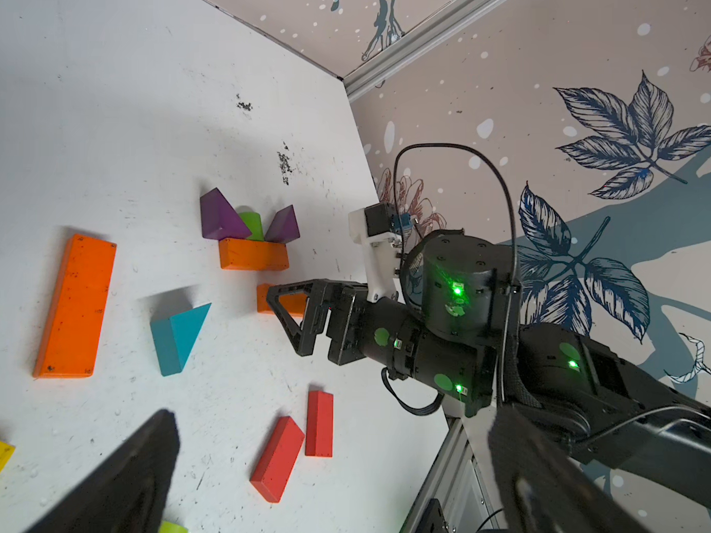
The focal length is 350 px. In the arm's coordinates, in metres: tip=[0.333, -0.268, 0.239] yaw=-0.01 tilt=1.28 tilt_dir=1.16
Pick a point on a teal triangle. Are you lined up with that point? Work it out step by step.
Teal triangle: at (186, 322)
Spot straight below the gripper: (36, 457)
Gap right in the picture ≈ 0.055 m
Gap up in the picture ≈ 0.088 m
Picture right, in the arm's axes = (cos(yaw), sin(yaw)) = (cos(-0.01), sin(-0.01)) = (1.000, -0.010)
Picture up, in the arm's axes = (-sin(yaw), cos(yaw)) = (0.010, 1.000)
Move = gap right × picture right + gap up × picture up = 0.055 × (1.000, -0.010) + 0.088 × (0.010, 1.000) = (0.056, 0.087) m
Goal = tip + move = (0.333, -0.268) + (0.056, 0.087) = (0.389, -0.181) m
Distance to move = √(0.056² + 0.087²) = 0.103 m
Lined up (within 0.02 m)? 0.103 ≥ 0.02, so no
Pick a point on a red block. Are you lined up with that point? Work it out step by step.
Red block: at (279, 457)
Spot straight below the gripper: (36, 457)
Gap right in the picture ≈ 0.187 m
Gap up in the picture ≈ 0.008 m
Picture right, in the arm's axes = (cos(yaw), sin(yaw)) = (cos(-0.01), sin(-0.01)) = (1.000, -0.010)
Picture up, in the arm's axes = (-sin(yaw), cos(yaw)) = (0.010, 1.000)
Move = gap right × picture right + gap up × picture up = 0.187 × (1.000, -0.010) + 0.008 × (0.010, 1.000) = (0.187, 0.006) m
Goal = tip + move = (0.333, -0.268) + (0.187, 0.006) = (0.520, -0.262) m
Distance to move = √(0.187² + 0.006²) = 0.187 m
Lined up (within 0.02 m)? 0.187 ≥ 0.02, so no
